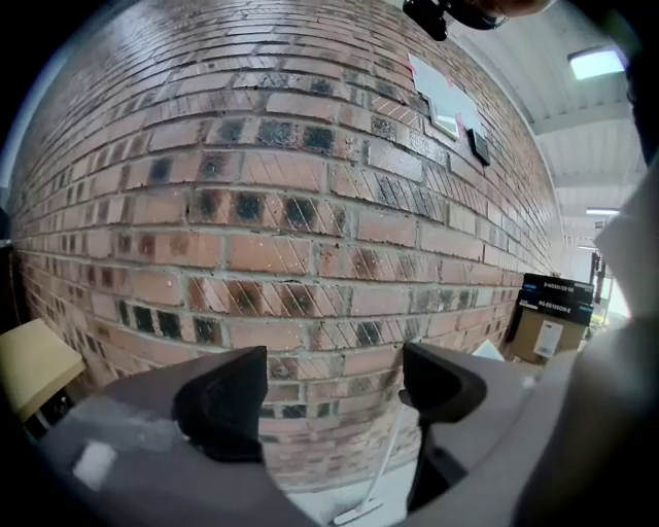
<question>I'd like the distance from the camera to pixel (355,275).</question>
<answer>23.2 cm</answer>
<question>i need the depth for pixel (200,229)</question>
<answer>16.7 cm</answer>
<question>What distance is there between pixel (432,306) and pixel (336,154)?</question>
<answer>32.6 cm</answer>
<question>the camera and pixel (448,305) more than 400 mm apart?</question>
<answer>no</answer>
